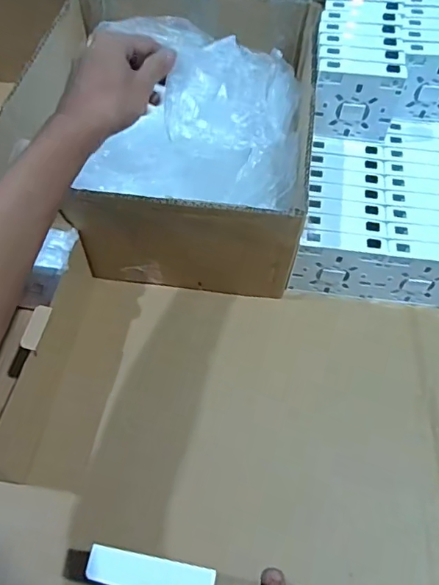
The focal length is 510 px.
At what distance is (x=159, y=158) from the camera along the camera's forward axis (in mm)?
555

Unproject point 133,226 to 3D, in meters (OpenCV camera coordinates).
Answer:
(-0.082, -0.064, 0.470)

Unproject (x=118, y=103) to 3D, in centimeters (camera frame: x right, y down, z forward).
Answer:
(-7.9, -14.9, 38.1)

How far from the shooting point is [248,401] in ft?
1.660

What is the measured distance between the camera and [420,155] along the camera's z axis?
0.552 meters

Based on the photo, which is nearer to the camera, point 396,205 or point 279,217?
point 279,217

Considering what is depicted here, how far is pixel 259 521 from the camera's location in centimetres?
45.8

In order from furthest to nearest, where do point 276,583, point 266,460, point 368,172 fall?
point 368,172 → point 266,460 → point 276,583

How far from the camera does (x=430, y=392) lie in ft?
1.683

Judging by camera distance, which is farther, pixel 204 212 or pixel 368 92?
pixel 368 92

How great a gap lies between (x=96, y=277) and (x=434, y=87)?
1.384 ft

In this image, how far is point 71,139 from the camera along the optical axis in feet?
1.139

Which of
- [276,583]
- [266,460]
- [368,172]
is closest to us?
[276,583]

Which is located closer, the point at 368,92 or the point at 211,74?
the point at 211,74

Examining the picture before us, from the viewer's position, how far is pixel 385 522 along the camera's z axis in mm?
458

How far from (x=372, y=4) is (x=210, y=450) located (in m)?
0.499

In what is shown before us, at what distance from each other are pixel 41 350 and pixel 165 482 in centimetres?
17.3

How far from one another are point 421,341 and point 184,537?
30.6 cm

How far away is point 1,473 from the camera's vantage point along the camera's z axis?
1.480ft

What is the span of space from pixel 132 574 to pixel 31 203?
252mm

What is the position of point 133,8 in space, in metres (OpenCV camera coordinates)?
(-0.106, -0.349, 0.586)

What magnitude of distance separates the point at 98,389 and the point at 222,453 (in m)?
0.132

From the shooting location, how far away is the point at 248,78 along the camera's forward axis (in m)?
0.471
